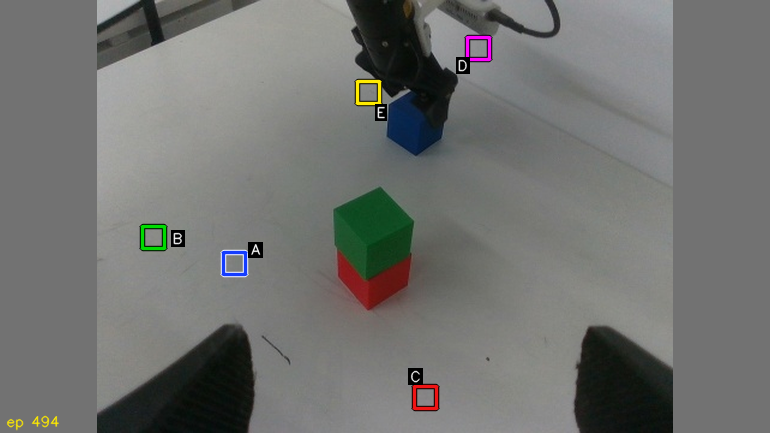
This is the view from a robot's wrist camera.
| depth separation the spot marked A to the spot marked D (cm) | 21.6 |
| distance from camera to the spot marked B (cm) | 55.2 |
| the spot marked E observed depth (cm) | 75.3 |
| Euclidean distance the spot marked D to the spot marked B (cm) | 48.8 |
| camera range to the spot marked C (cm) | 46.0 |
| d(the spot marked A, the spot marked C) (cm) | 22.6 |
